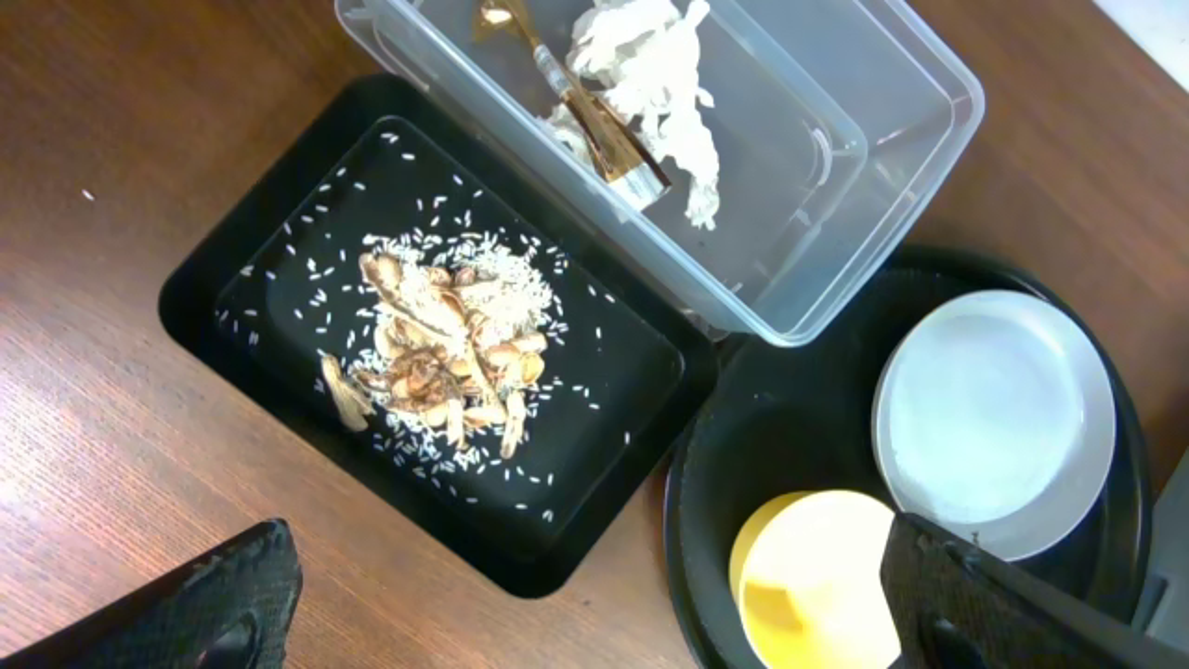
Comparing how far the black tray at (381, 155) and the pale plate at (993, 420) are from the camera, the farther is the pale plate.
